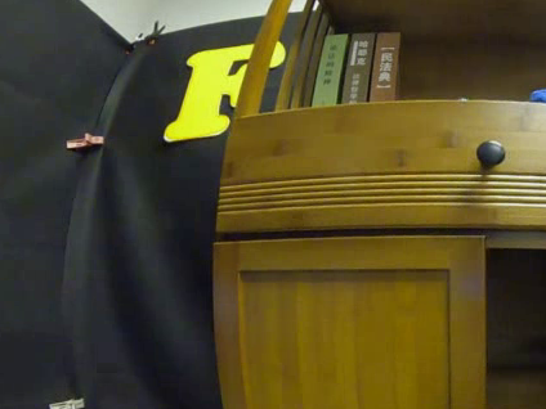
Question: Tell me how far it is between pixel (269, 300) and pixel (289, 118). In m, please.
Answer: 0.219

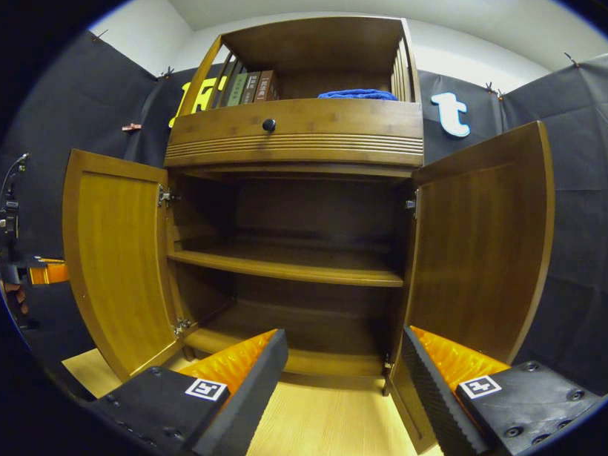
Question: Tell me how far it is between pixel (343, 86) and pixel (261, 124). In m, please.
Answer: 0.572

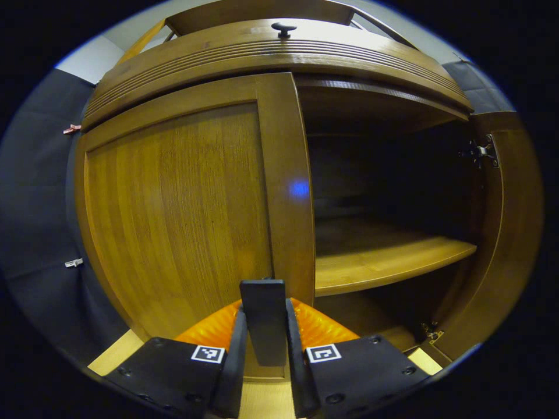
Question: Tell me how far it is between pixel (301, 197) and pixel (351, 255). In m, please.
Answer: 0.136

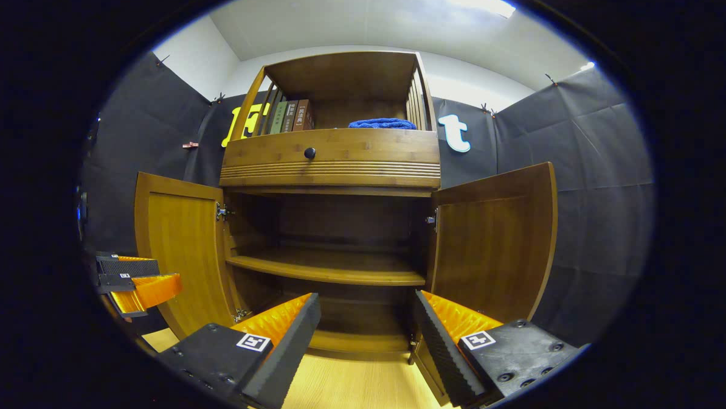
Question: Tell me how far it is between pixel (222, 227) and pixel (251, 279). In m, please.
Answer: 0.256

